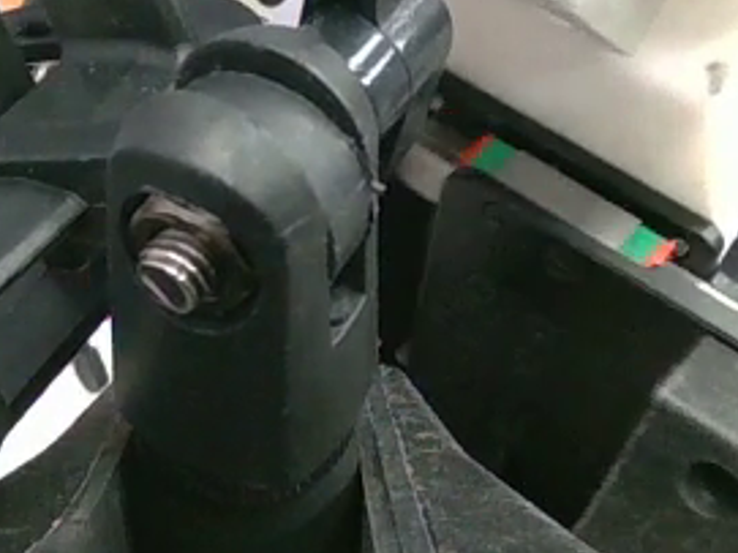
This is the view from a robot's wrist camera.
Operator: How far back from the lens is the spot at (129, 464)?
a) 6.3 centimeters b) 10.6 centimeters
Robot: b
Operator: Nearer to camera: the spot at (630, 538), or the spot at (472, 527)?
a) the spot at (630, 538) b) the spot at (472, 527)
Robot: b
Operator: Is the spot at (491, 241) nearer the camera than the spot at (219, 164) is?
a) Yes b) No
Robot: b
Operator: What's the camera depth reading for the spot at (202, 510)?
a) 13.8 centimeters b) 6.1 centimeters c) 4.1 centimeters d) 9.2 centimeters
Robot: d
